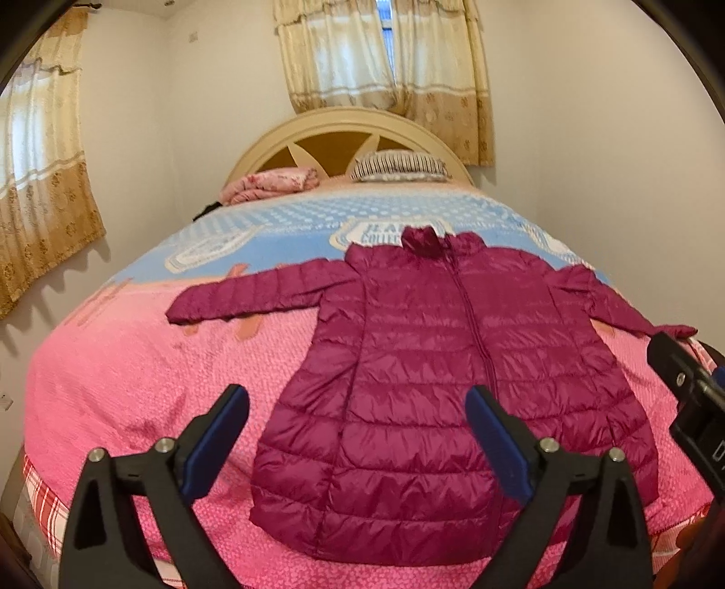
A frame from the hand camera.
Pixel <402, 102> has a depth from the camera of 1.4 m.
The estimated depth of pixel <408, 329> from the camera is 0.3 m.
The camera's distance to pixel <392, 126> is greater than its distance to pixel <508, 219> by 0.7 m.
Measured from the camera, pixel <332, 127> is 1.5 m away.
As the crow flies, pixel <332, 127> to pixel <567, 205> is 1.7 m.
